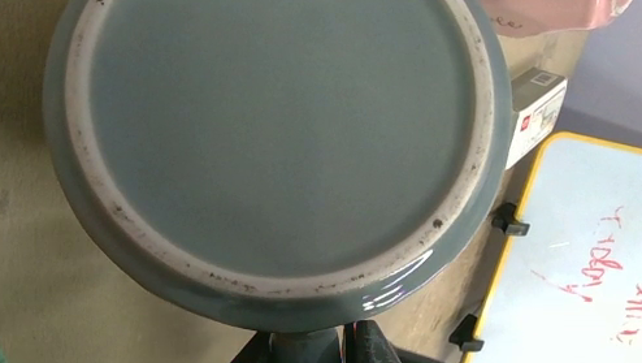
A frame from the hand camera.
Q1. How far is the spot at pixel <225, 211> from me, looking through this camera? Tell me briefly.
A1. Measured from the camera, the spot at pixel <225, 211> is 11.1 centimetres away.

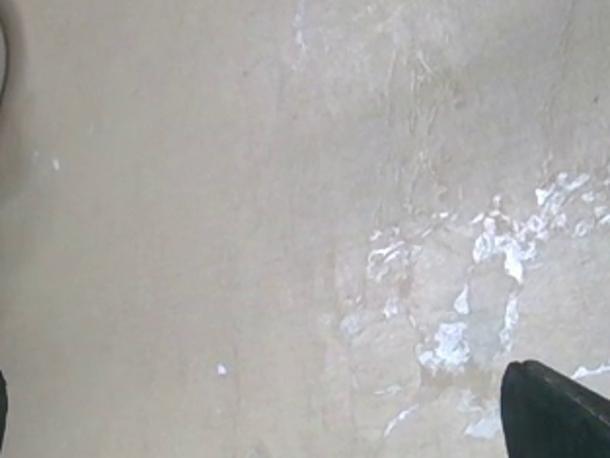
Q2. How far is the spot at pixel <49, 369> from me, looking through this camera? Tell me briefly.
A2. Measured from the camera, the spot at pixel <49, 369> is 49.6 centimetres away.

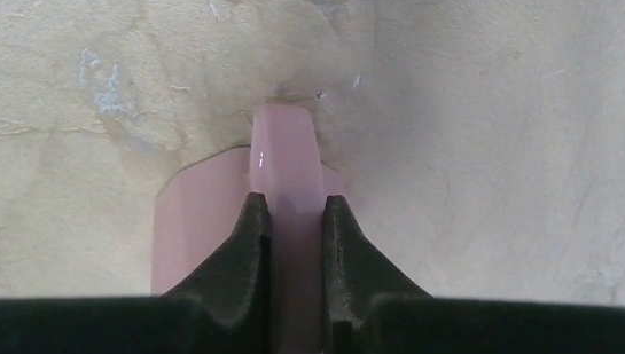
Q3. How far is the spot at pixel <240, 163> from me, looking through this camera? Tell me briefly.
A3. Measured from the camera, the spot at pixel <240, 163> is 17.8 centimetres away.

